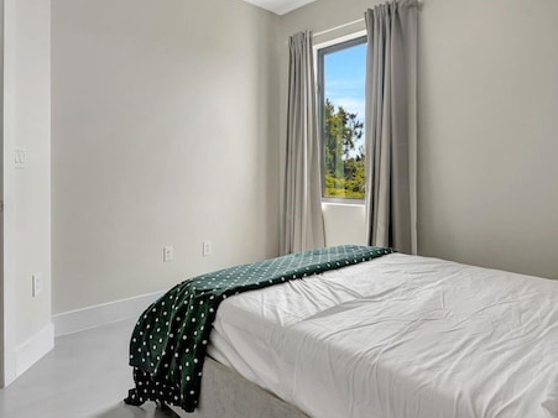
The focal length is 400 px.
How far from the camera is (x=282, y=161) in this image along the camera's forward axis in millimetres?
4089

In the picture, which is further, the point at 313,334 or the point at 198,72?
the point at 198,72

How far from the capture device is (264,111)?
401 centimetres

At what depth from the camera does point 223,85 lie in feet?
11.8

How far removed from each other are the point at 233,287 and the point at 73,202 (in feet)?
5.43

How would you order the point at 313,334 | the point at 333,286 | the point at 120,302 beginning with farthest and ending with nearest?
the point at 120,302 → the point at 333,286 → the point at 313,334

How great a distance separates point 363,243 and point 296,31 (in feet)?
7.00

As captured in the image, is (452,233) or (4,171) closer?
(4,171)

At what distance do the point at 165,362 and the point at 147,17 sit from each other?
8.53 feet

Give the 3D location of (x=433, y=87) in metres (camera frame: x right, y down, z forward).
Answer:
(1.12, -0.89, 3.03)

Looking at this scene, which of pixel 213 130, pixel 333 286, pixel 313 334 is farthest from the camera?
pixel 213 130

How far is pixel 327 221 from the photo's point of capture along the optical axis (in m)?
3.80

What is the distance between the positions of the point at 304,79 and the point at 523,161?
6.36 feet

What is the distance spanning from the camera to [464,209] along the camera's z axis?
2.93 meters

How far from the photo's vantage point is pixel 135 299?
3068mm

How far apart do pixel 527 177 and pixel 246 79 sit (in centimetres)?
243

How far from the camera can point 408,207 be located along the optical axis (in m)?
3.12

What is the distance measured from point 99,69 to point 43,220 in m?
1.14

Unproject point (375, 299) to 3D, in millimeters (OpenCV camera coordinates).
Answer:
(384, 365, 1674)

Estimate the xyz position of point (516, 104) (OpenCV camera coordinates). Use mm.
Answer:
(1491, -665, 2668)

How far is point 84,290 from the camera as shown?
2767 mm

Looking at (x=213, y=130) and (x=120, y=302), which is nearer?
(x=120, y=302)

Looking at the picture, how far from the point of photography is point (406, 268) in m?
2.20
